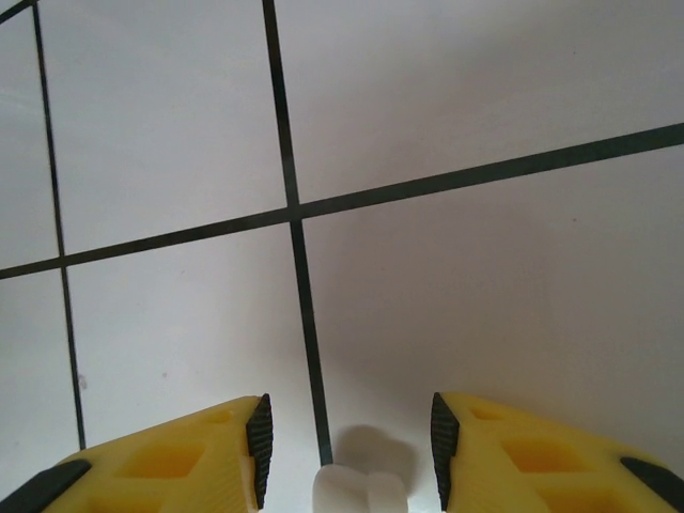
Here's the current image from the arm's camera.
**the camera and the spot at [152, 360] less than 6 cm apart?
A) Yes
B) No**
B

**If I drew a straight line from the spot at [152, 360] to the white earbud @ [358, 490], how long would it be?
A) 4 cm
B) 8 cm
C) 1 cm
D) 2 cm**
B

**How long would a straight line from the spot at [347, 267] to the spot at [612, 200] be?
A) 3 cm
B) 6 cm**
B

**Tell me the distance from the viewpoint to the white earbud @ [358, 490].
A) 10 cm
B) 5 cm
C) 22 cm**
A

**What depth would a depth sensor at the camera report for the spot at [347, 267]?
A) 11 cm
B) 5 cm
C) 8 cm
D) 15 cm**
A

**is the spot at [611, 45] behind the spot at [61, 395] depth-wise
A) No
B) Yes**
A

